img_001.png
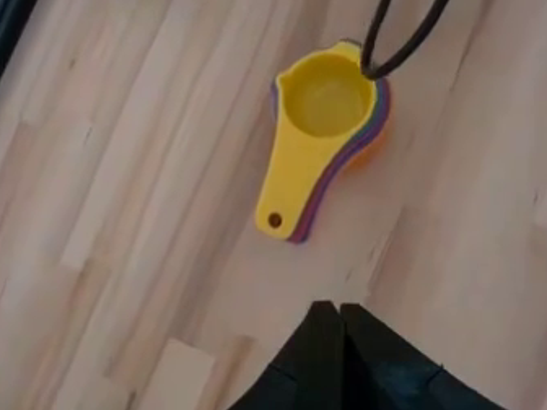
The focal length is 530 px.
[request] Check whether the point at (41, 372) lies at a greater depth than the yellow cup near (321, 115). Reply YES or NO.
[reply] YES
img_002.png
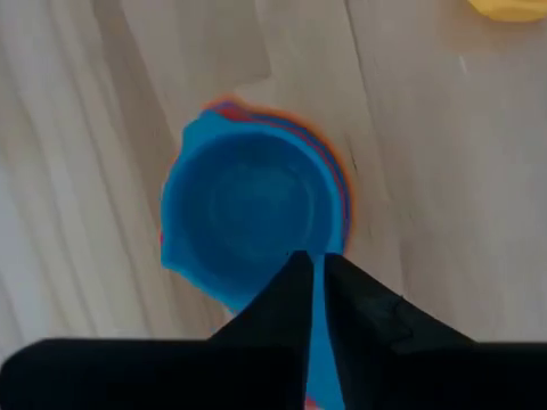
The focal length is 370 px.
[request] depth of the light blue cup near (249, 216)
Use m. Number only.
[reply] 0.161
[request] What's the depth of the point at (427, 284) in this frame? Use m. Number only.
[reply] 0.199
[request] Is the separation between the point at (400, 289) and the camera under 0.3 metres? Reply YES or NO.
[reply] YES
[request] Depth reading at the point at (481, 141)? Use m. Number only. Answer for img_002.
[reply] 0.185
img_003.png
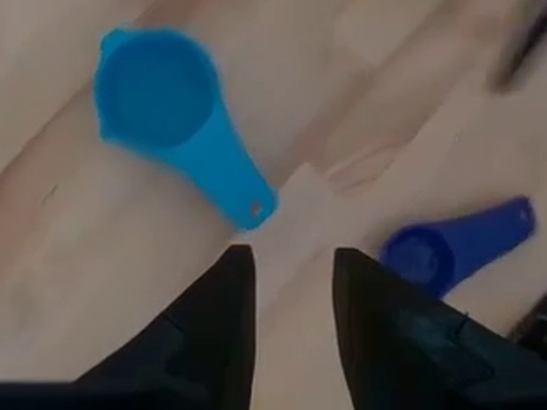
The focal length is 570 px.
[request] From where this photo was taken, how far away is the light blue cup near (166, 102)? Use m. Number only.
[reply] 0.343
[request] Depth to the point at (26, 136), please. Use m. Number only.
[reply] 0.352
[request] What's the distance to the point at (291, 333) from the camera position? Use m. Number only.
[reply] 0.391
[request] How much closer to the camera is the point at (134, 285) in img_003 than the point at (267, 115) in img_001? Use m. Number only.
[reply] 0.070
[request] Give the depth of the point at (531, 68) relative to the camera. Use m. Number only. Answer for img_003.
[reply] 0.412
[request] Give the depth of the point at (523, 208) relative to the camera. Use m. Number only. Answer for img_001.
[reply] 0.381
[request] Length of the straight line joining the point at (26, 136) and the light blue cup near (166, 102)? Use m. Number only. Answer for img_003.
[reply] 0.093
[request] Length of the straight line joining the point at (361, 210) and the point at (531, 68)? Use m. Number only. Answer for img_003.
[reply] 0.163
